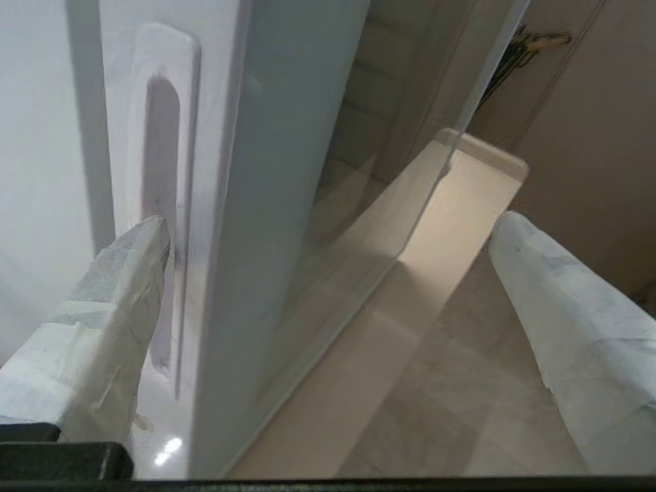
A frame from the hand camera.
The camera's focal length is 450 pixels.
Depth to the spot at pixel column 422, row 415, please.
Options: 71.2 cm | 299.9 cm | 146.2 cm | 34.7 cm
146.2 cm

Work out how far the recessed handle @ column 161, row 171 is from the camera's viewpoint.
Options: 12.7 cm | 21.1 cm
12.7 cm

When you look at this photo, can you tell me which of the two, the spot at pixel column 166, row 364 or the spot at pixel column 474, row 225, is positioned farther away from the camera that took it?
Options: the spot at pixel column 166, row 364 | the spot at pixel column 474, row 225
the spot at pixel column 474, row 225

